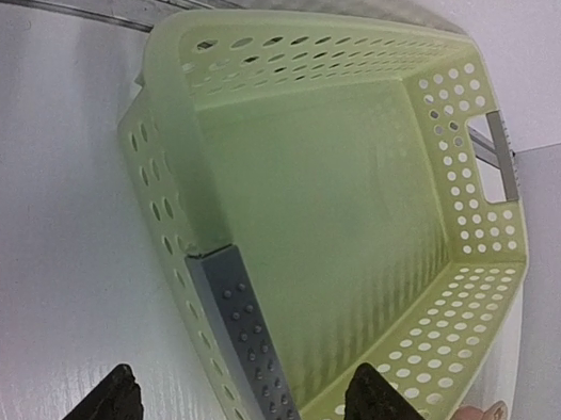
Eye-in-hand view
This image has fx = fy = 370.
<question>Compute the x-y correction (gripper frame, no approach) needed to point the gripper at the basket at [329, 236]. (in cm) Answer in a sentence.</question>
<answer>Shift 5.2 cm right and 3.1 cm down.</answer>
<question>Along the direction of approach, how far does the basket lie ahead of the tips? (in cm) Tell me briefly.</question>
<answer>Approximately 13.2 cm.</answer>
